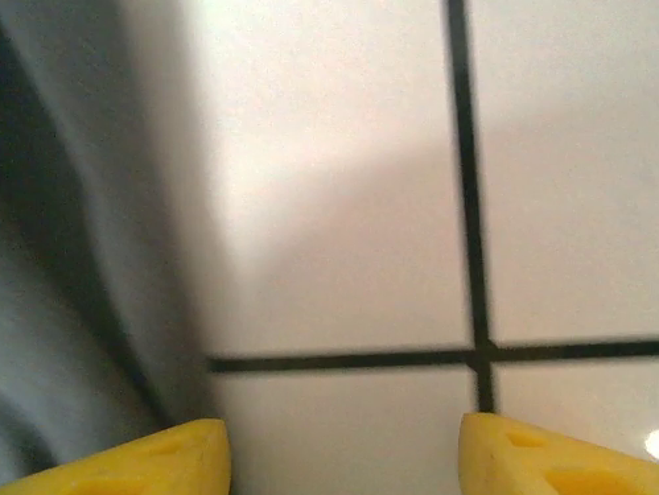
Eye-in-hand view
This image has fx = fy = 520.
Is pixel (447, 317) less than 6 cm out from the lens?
nope
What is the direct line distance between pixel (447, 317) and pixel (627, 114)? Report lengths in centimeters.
4.5
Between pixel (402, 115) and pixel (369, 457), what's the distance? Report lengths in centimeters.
6.3
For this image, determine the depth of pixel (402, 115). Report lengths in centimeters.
9.2
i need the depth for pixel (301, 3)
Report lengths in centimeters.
9.4
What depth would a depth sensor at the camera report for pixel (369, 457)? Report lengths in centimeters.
9.7
